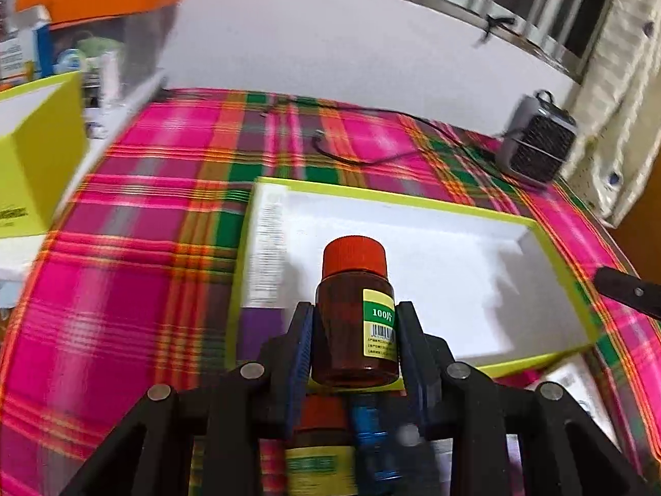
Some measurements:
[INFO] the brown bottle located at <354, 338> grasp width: 0.026 metres
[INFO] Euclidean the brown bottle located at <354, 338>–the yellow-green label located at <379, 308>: 0.015 metres
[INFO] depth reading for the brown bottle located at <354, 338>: 0.097 metres
